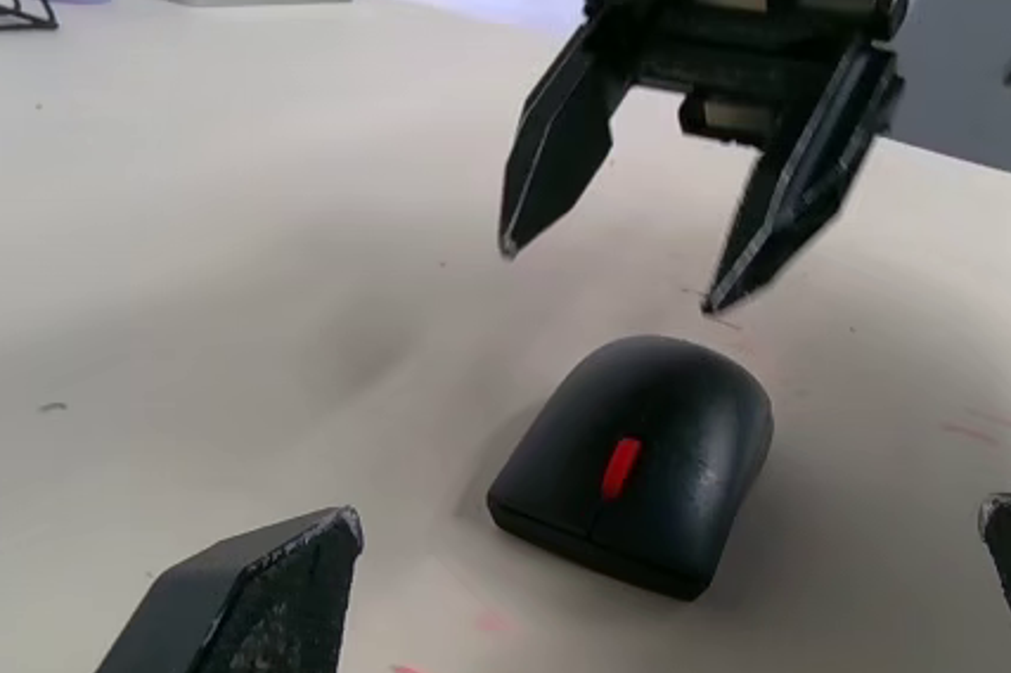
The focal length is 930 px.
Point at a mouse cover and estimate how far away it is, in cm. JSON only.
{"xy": [673, 392], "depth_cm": 25.2}
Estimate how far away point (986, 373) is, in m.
0.38
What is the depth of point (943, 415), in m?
0.34
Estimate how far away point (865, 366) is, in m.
0.36
